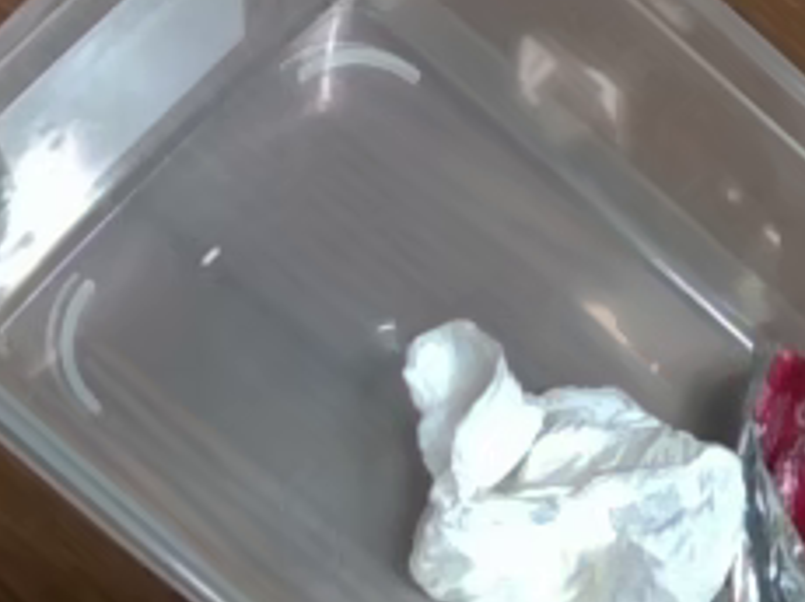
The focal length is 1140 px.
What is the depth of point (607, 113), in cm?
34.6
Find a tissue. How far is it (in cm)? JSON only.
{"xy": [586, 502], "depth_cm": 31.6}
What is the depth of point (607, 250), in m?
0.372
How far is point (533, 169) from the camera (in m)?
0.371
